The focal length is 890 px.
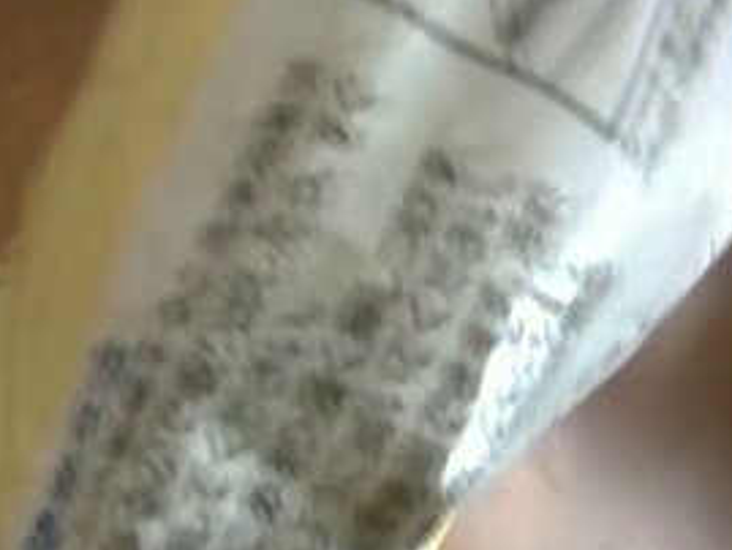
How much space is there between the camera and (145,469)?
0.065m

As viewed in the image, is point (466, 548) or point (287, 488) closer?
point (287, 488)

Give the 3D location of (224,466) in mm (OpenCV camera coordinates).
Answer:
(-11, 15, 65)

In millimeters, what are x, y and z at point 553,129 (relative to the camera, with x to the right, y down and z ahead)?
(15, -11, 74)

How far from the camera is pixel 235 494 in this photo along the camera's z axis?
0.065 m

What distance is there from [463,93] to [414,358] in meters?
0.021

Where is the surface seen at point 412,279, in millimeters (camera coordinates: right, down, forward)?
(3, 0, 70)

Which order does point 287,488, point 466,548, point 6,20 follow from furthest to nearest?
point 466,548
point 6,20
point 287,488

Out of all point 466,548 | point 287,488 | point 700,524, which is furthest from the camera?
point 700,524

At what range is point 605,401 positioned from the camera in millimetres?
330

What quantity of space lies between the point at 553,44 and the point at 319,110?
0.020 meters

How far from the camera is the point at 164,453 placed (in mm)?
65

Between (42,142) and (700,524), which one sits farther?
(700,524)

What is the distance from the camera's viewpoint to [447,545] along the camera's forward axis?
0.299 m

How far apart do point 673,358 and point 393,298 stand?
29.9 cm

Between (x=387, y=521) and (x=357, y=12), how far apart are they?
4.0 centimetres

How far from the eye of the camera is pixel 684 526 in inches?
13.96

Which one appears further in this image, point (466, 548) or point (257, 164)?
point (466, 548)

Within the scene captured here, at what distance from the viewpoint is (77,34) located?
230 millimetres

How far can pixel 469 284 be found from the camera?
0.233 ft

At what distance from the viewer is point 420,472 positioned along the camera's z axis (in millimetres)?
69

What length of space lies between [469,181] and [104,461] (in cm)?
3.6

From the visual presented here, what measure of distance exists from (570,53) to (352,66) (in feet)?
0.058
